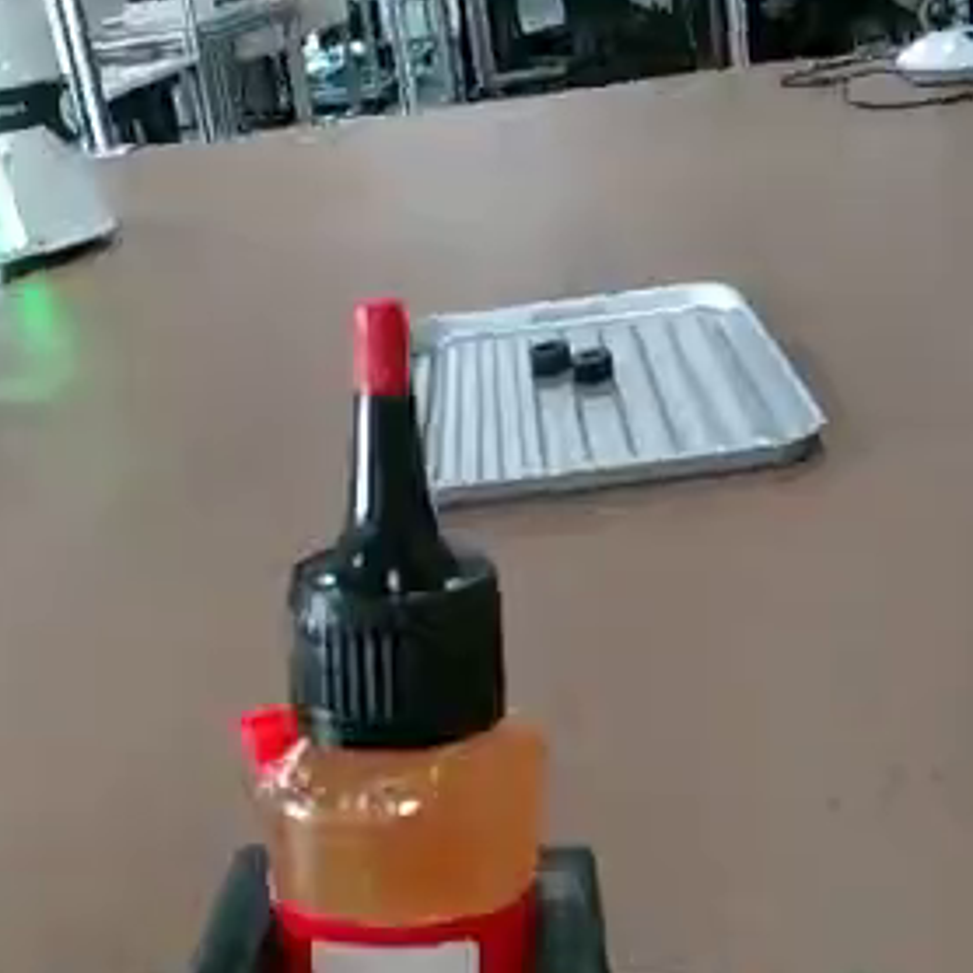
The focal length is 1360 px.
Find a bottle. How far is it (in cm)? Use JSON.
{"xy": [397, 789], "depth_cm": 12.6}
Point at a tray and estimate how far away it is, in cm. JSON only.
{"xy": [708, 397], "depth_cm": 65.1}
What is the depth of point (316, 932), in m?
0.13
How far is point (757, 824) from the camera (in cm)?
36.9
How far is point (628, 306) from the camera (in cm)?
80.6
